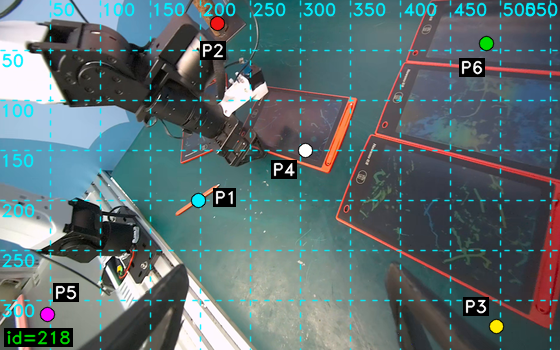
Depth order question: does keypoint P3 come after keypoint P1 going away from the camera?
no

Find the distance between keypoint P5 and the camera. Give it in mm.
508

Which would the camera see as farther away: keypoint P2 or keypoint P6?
keypoint P2

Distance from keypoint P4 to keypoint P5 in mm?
719

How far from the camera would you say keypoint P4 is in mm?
379

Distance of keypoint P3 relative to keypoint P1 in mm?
473

